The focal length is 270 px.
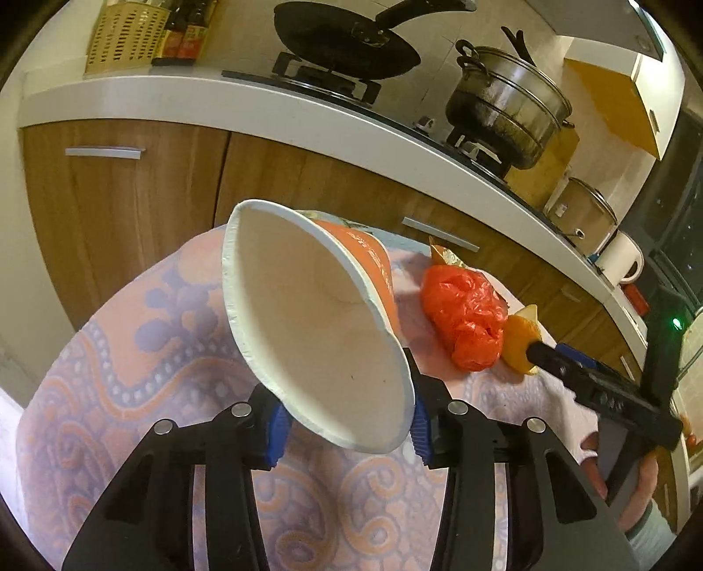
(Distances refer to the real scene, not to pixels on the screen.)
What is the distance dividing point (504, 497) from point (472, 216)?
33.6cm

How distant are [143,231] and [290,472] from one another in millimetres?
363

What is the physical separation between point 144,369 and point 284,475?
0.085 m

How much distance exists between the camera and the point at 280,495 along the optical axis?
3.64 inches

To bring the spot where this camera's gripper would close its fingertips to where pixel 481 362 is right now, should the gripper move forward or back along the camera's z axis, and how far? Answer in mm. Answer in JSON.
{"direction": "forward", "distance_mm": 38}

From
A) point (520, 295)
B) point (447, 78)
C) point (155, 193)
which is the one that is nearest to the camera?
point (155, 193)

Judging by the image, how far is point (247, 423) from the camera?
0.231ft

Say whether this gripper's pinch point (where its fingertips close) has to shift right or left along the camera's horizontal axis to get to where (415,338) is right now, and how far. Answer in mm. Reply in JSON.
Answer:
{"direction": "right", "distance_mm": 49}

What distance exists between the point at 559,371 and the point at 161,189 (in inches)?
17.48

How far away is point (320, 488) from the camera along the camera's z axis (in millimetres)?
103

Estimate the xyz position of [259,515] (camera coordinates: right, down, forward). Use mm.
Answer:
(-40, 97, 81)

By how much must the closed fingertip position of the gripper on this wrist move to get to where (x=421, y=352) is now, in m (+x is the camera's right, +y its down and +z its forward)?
(0.052, 0.010, 0.061)

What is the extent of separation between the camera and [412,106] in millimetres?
699

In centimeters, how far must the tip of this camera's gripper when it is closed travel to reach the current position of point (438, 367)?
8.9

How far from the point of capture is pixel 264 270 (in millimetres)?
91

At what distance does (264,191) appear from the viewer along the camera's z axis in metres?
0.290

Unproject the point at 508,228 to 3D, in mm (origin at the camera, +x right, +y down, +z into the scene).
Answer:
(242, -99, 360)

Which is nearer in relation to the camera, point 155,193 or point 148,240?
point 155,193

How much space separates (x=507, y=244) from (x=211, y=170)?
1.479 feet

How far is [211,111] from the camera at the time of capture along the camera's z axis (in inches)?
7.88

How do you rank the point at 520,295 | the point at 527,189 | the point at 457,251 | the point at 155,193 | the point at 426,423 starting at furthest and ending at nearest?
the point at 527,189 > the point at 520,295 > the point at 457,251 > the point at 155,193 > the point at 426,423

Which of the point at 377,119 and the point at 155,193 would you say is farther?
the point at 377,119

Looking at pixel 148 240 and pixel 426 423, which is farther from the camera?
pixel 148 240

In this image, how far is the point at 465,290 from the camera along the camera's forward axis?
18.2 cm

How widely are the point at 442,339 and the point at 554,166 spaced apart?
117.4 centimetres

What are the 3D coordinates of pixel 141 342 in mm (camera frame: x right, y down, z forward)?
(-110, 27, 108)

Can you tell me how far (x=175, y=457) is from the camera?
0.054m
